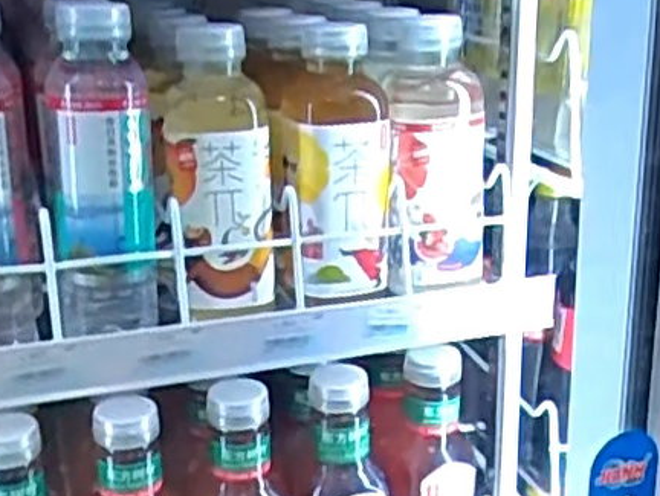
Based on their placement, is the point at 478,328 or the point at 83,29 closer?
the point at 83,29

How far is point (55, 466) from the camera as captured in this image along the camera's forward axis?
2.507 ft

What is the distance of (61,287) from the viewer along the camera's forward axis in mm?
560

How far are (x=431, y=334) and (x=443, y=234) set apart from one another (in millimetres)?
68

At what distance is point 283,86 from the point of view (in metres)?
0.638

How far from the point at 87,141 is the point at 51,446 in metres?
0.317

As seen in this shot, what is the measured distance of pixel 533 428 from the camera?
0.785 m

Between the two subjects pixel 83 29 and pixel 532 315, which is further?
pixel 532 315

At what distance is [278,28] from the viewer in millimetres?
654

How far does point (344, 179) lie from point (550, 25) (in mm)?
187

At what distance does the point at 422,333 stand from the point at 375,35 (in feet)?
0.657

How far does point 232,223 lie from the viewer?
23.46 inches

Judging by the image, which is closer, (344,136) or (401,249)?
(344,136)

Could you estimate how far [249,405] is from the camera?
2.093 ft

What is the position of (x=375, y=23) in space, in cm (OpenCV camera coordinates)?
(3.0, -14.9, 65.4)

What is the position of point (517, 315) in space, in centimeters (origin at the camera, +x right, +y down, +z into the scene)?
(12.4, 4.4, 64.0)

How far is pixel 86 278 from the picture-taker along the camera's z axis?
1.840 ft

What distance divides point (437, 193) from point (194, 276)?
166mm

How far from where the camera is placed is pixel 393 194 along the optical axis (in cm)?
64.0

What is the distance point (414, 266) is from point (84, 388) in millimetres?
231

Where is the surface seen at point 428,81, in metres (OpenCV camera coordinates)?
(0.065, -0.109, 0.641)
